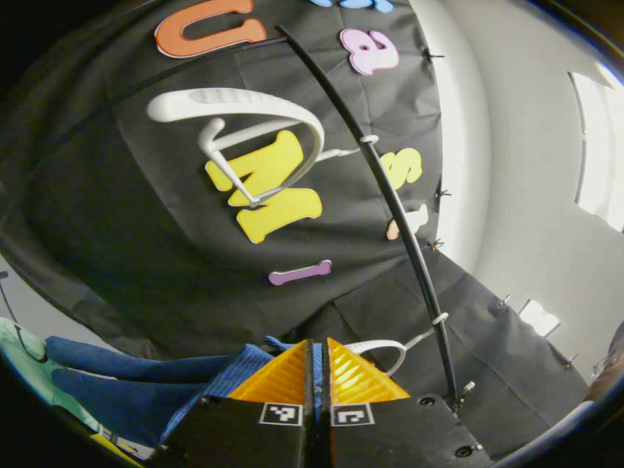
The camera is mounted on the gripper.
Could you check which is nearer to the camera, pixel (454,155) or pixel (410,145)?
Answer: Pixel (410,145).
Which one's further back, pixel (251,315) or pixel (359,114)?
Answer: Pixel (251,315).
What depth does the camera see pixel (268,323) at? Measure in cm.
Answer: 97.4 centimeters.
